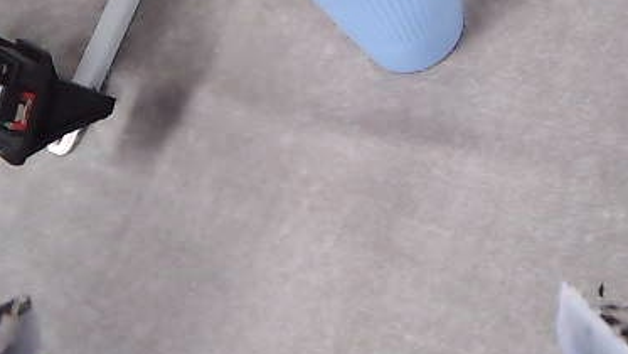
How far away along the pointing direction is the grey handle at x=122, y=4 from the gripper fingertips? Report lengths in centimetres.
about 37.9 centimetres
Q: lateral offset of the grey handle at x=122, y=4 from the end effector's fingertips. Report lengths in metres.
0.117 metres to the left
